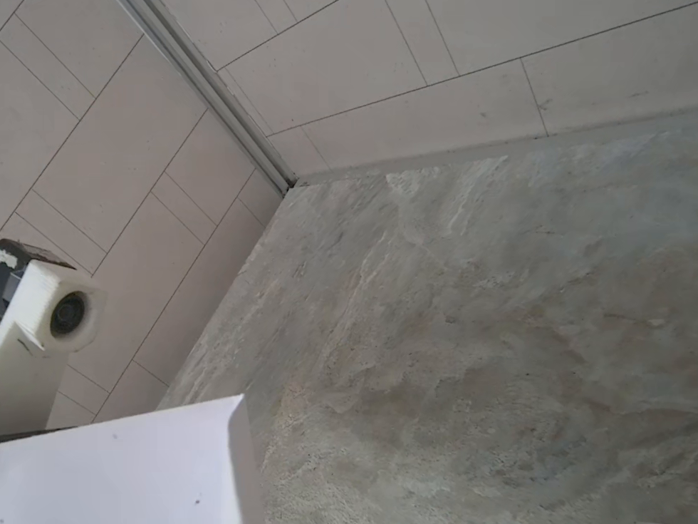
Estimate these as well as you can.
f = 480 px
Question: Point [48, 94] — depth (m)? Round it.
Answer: 0.60 meters

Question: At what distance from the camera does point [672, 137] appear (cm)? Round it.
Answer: 49 centimeters

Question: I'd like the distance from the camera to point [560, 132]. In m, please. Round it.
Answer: 0.59 meters

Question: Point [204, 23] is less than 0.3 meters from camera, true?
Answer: no

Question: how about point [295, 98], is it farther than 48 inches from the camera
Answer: no

